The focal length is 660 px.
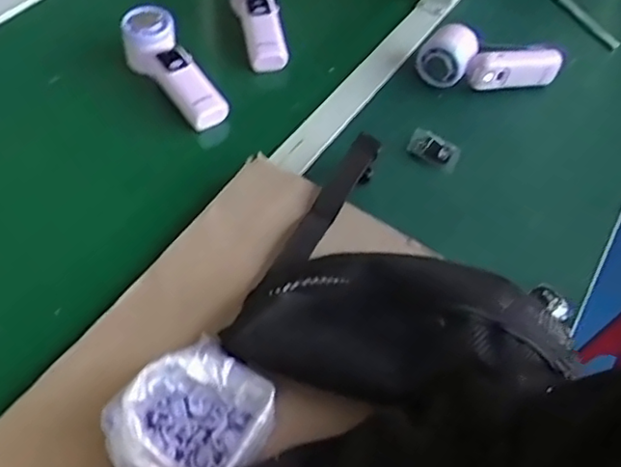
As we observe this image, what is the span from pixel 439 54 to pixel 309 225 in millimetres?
289

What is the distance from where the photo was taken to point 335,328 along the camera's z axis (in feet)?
1.631

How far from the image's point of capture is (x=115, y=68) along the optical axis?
75.5 centimetres

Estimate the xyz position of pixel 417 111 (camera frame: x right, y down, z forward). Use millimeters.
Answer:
(134, -153, 823)

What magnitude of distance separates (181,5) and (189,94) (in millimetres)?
481

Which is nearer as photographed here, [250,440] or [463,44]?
[250,440]

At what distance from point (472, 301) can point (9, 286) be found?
0.601 meters

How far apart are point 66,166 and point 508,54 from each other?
532 mm

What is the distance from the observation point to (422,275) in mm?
517

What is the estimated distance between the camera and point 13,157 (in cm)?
77.7

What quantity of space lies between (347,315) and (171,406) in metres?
0.148

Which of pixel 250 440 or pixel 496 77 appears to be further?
pixel 496 77

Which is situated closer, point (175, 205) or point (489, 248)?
point (175, 205)

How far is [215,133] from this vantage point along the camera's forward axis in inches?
27.90

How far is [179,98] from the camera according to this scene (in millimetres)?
707

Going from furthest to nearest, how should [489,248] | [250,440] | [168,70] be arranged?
[489,248] > [168,70] > [250,440]

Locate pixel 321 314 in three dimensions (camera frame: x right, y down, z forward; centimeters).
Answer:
(0.8, 6.2, 50.2)

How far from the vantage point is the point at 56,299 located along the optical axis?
2.755 feet

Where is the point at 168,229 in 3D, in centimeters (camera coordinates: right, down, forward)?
(-17.2, -0.5, 79.2)

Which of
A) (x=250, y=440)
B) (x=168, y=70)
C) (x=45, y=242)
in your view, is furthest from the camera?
(x=45, y=242)

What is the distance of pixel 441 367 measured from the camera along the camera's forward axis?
471mm

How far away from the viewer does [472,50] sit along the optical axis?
2.429 ft

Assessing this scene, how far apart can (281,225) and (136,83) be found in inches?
11.05
